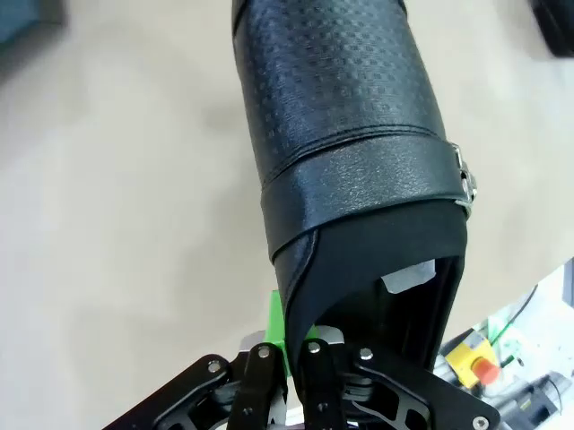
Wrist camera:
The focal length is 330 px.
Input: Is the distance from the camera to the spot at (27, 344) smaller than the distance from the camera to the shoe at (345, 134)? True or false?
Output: false
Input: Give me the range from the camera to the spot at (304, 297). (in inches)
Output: 3.7 inches
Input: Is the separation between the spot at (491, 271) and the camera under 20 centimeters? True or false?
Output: false
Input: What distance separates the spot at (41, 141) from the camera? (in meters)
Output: 0.208 meters
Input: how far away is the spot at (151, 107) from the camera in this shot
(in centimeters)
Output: 22.0 centimeters
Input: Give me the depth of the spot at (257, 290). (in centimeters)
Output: 26.8 centimeters
